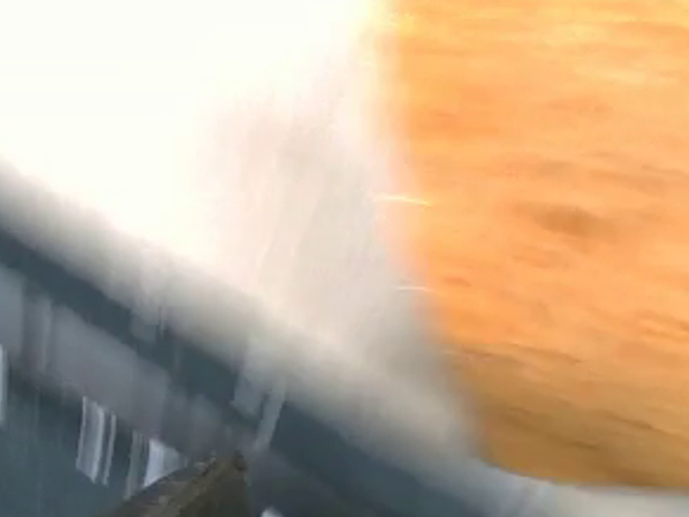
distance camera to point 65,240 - 168 millimetres.
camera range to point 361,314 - 153 millimetres.
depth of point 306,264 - 152 millimetres.
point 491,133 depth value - 107 millimetres.
